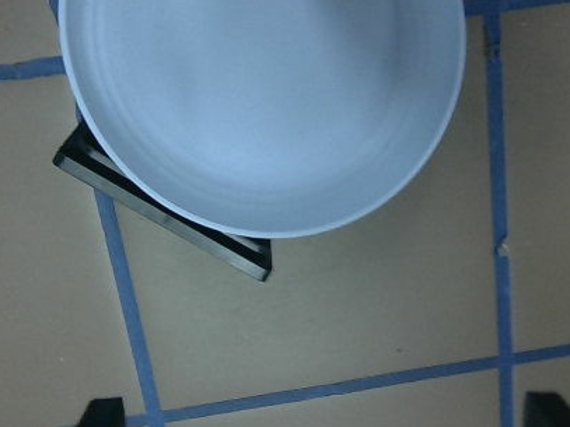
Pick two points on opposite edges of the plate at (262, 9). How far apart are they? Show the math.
True size ≈ 18.8 cm
Edge pixels: (60, 39), (464, 39)
Size in the image = 464 − 60 = 404 px
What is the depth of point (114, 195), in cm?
30.8
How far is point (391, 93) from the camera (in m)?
0.35
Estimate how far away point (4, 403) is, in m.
0.42
